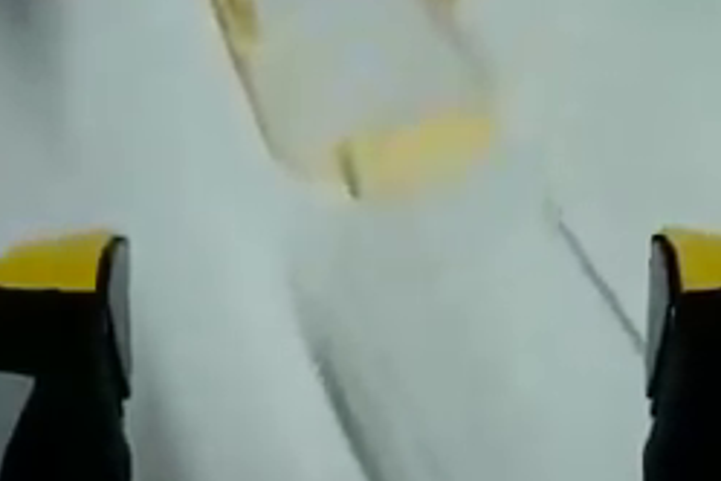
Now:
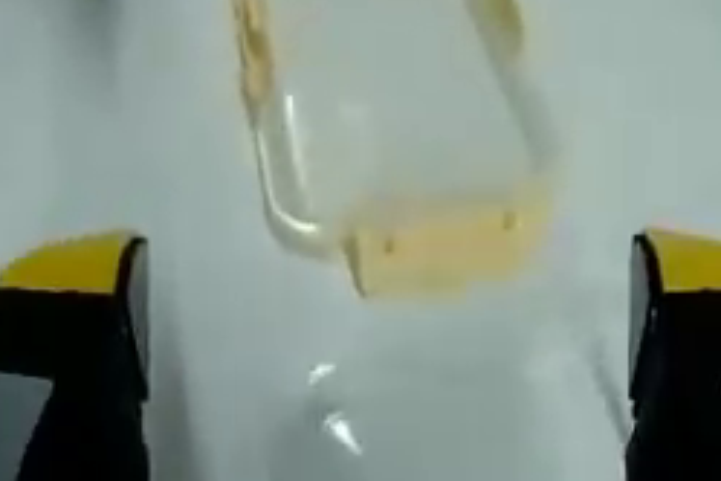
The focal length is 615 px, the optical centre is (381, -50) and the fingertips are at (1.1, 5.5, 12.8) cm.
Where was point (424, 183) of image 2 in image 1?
[393, 122]
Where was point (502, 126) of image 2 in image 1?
[453, 73]
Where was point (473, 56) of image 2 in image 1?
[421, 21]
